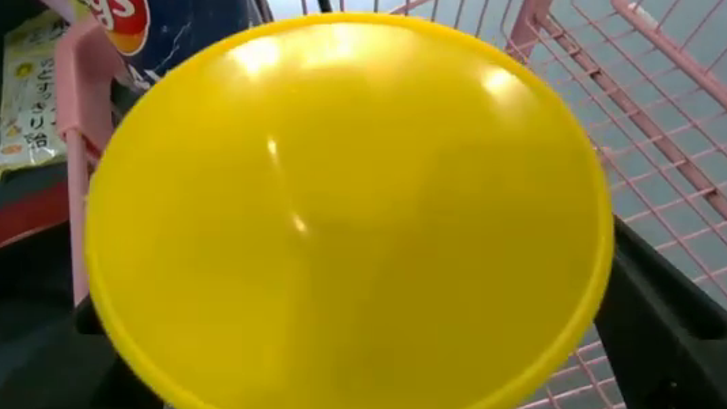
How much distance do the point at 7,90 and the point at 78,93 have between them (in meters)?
0.419

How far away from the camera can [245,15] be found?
19.4 centimetres

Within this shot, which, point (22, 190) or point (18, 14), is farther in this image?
point (18, 14)

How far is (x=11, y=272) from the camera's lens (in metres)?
0.884

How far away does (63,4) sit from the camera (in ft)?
1.414

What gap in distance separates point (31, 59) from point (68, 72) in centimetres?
42.4

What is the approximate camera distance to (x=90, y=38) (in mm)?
237

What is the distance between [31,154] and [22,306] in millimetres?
555

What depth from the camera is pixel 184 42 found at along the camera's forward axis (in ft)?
0.586

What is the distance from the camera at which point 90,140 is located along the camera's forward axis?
0.689 ft

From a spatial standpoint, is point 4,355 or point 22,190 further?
point 4,355

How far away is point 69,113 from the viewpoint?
0.681ft

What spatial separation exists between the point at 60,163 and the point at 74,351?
1.659 feet

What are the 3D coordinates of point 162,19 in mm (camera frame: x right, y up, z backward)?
(-77, 70, -168)

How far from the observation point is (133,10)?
16.4 centimetres

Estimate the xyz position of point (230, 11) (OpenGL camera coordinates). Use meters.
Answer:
(-0.055, 0.080, -0.185)
